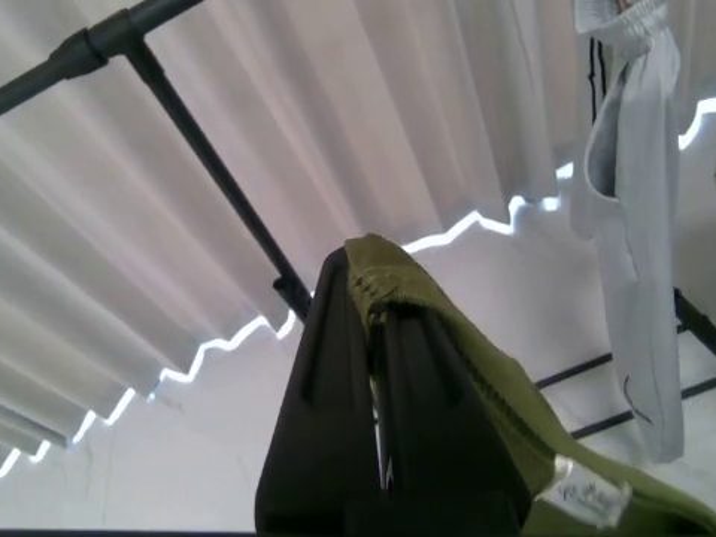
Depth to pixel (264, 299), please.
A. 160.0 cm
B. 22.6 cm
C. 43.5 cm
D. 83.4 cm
A
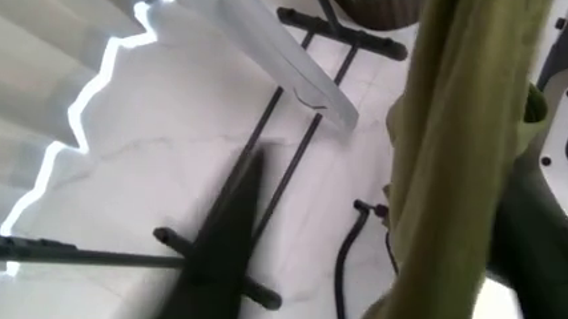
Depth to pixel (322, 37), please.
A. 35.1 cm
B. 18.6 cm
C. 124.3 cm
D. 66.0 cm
C
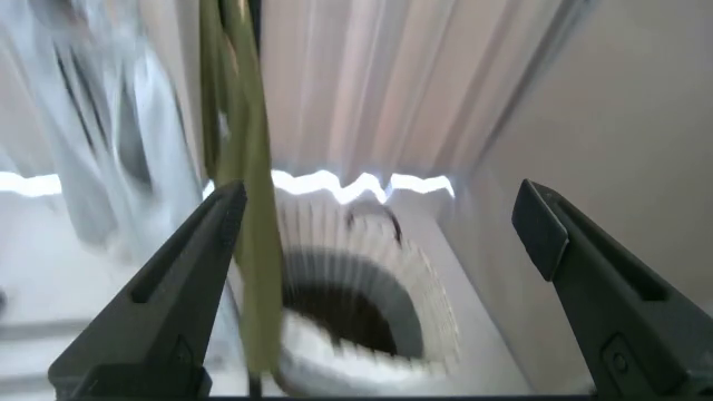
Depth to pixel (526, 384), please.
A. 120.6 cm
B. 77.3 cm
A
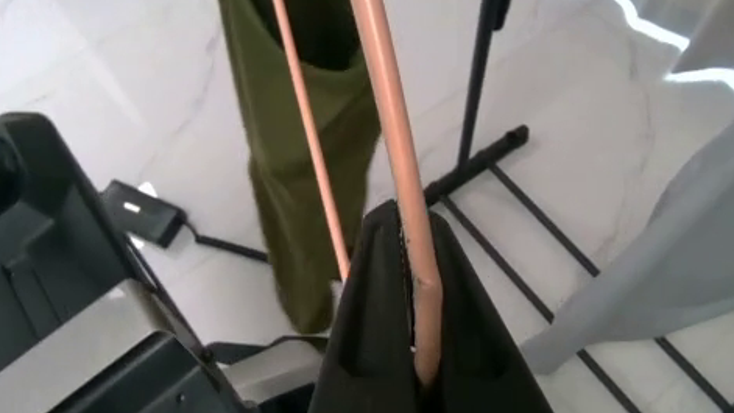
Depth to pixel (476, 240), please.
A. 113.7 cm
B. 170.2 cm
A
